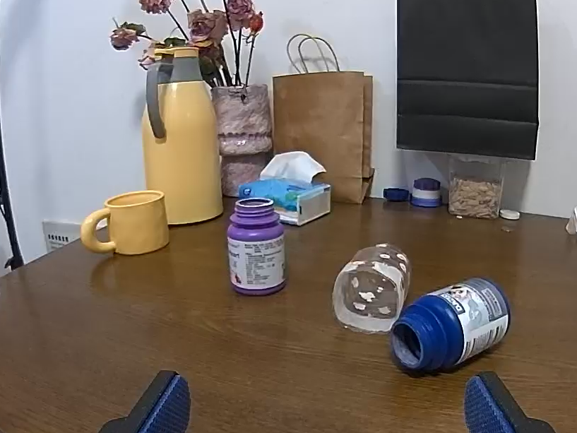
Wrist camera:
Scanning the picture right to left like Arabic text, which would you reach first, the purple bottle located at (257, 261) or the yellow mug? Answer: the purple bottle
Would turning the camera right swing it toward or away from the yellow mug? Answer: away from
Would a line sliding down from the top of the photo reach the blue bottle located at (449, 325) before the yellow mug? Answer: no
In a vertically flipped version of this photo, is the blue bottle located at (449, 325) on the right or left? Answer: right
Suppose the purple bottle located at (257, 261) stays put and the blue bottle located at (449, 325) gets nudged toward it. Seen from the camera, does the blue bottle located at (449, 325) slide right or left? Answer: left
